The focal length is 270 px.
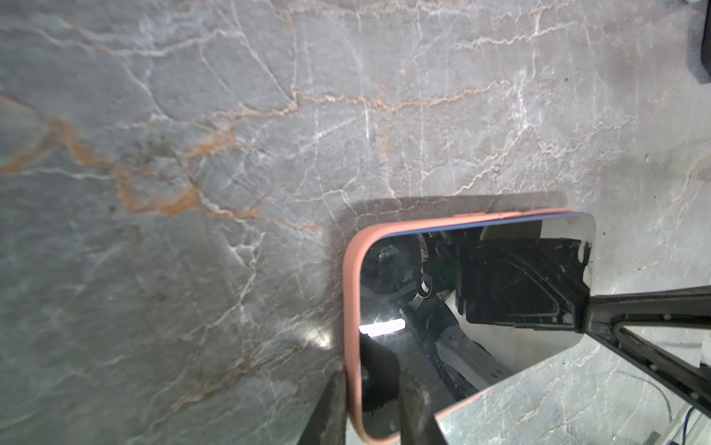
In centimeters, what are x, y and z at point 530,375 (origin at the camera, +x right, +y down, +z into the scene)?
(10.7, 8.7, 15.7)

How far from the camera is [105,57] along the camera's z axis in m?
0.065

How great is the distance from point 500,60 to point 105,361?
0.173m

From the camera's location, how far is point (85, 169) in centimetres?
6.5

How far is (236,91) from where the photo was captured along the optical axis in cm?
7.7

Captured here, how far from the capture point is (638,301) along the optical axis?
0.429 ft

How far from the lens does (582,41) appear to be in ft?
0.502

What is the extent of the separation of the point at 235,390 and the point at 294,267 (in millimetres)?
38

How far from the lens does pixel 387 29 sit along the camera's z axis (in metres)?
0.096

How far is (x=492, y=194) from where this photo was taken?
128 mm

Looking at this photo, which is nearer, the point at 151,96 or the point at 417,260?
the point at 151,96

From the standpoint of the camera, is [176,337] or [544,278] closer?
[176,337]

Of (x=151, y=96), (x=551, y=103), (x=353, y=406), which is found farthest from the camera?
(x=551, y=103)

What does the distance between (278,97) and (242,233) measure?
3.9cm

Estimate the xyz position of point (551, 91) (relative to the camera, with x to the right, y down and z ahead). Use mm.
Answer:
(108, -67, 143)

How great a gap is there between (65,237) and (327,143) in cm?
6.7

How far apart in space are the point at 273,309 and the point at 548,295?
0.429 feet

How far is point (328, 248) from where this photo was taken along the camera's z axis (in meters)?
0.092

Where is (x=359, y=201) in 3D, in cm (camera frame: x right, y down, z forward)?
(0.2, -0.7, 9.6)

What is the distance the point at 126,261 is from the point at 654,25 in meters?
0.352

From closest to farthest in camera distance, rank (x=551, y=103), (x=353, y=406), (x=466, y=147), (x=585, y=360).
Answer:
(x=353, y=406) → (x=466, y=147) → (x=551, y=103) → (x=585, y=360)

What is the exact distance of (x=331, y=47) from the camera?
8.7cm

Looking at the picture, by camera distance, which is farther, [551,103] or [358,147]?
[551,103]
